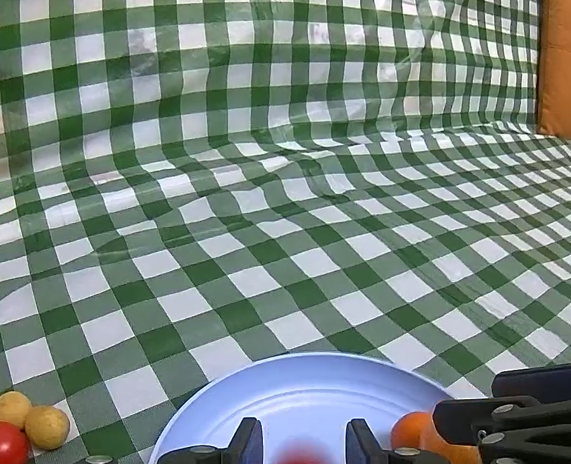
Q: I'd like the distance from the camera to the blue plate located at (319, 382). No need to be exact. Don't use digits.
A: Twenty-eight centimetres
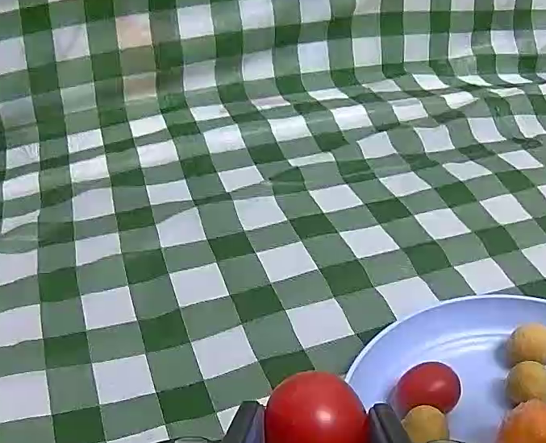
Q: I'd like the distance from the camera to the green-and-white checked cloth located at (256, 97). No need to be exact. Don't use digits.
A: Sixty centimetres
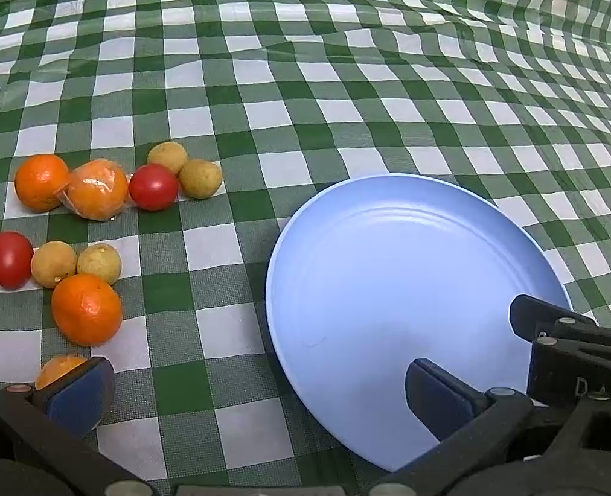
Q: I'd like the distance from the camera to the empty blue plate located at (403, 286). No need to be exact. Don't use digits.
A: Twenty-seven centimetres
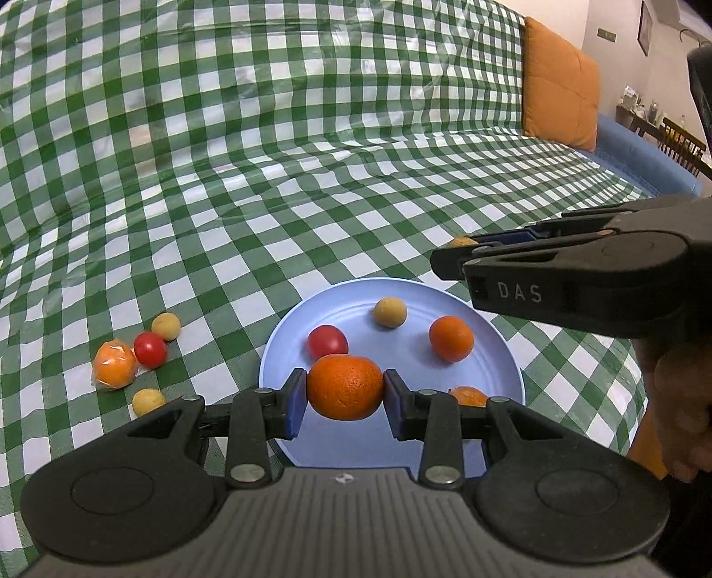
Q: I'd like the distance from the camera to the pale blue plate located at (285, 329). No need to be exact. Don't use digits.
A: Twenty-six centimetres
